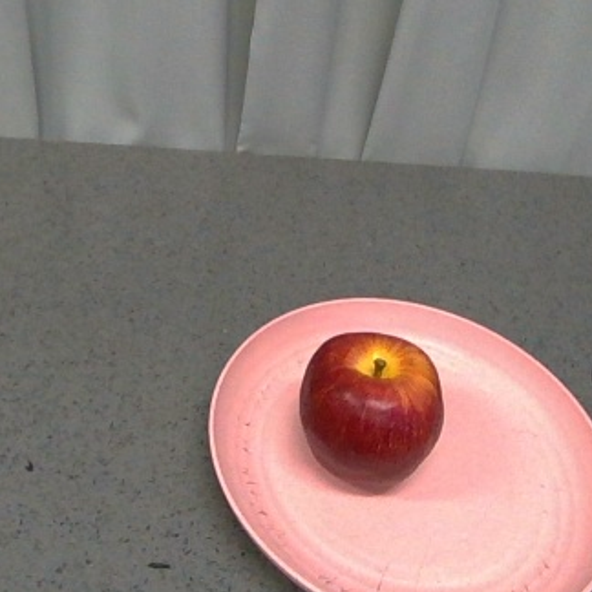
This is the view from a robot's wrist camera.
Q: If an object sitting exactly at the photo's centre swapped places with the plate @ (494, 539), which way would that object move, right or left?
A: right
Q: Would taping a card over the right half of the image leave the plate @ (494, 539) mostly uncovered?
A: no
